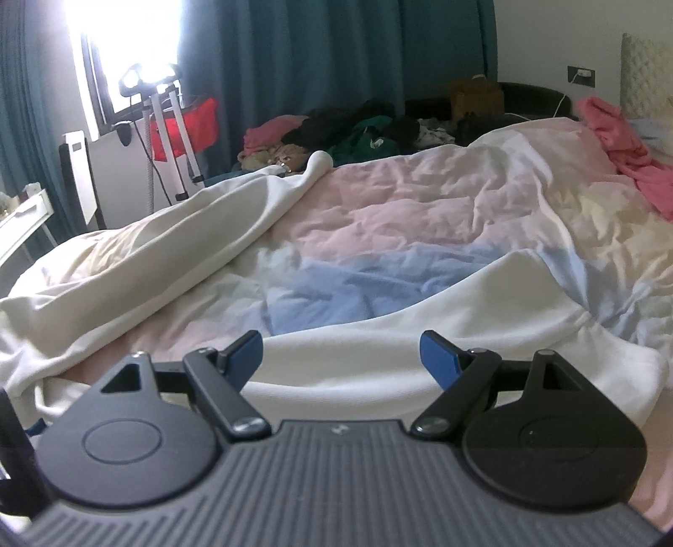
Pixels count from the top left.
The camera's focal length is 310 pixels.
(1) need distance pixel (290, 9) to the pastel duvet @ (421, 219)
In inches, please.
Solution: About 55.5 in
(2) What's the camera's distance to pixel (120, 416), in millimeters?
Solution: About 50 mm
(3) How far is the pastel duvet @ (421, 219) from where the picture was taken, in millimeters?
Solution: About 444 mm
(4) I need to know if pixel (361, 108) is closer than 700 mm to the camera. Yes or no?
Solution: No
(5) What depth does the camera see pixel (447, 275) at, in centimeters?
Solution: About 34.8 cm
